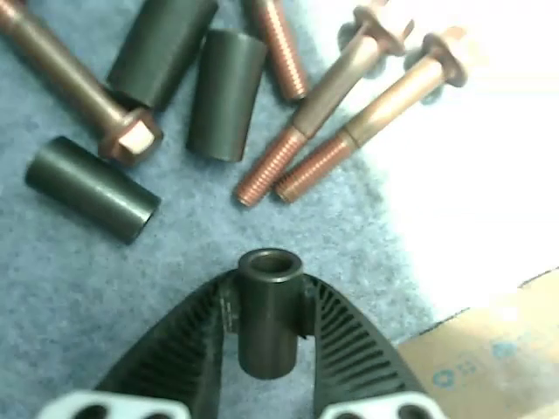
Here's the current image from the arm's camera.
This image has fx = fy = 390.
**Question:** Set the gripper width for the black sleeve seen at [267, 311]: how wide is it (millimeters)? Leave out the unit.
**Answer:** 18

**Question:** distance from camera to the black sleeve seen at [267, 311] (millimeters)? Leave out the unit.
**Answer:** 111

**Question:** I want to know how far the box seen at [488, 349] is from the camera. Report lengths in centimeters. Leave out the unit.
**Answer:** 13.5

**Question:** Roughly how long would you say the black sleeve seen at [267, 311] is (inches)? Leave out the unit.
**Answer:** 1.5

